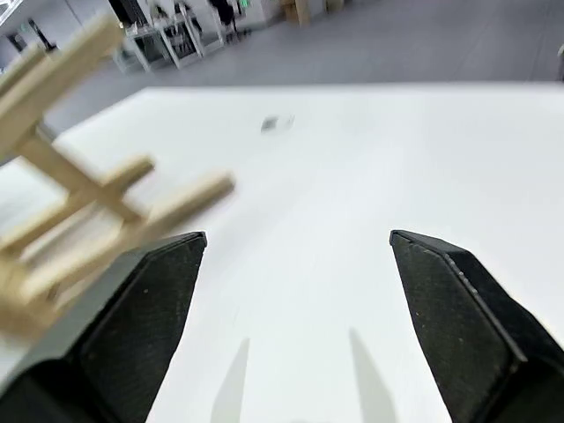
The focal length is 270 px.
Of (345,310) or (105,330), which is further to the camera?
(345,310)

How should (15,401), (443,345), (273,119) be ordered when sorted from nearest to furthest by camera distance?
(15,401) < (443,345) < (273,119)

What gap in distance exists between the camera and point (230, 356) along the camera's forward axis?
177mm

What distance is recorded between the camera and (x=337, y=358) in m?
0.156

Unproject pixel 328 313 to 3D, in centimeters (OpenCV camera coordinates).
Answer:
(2.4, 5.8, 17.7)

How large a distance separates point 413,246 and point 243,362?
0.139m

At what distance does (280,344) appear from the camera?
6.84 inches

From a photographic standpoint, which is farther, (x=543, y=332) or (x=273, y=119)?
(x=273, y=119)

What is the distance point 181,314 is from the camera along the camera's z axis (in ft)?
0.276

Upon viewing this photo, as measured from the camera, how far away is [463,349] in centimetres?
6.1

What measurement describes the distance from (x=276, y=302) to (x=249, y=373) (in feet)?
0.155

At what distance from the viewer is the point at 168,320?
0.076 metres

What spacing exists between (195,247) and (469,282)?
0.274ft

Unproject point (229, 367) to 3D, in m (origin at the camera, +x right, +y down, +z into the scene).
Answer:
(-0.040, 0.092, 0.172)

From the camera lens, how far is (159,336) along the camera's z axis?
70 millimetres

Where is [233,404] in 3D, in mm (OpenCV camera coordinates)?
(-34, 104, 156)

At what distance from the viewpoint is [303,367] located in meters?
0.160

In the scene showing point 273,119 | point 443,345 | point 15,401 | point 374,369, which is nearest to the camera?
point 15,401

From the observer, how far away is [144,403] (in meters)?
0.064

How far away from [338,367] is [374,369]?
2.0 cm

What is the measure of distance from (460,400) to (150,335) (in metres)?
0.075

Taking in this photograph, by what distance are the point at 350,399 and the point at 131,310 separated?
0.413 ft

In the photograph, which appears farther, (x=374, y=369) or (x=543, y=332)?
(x=374, y=369)
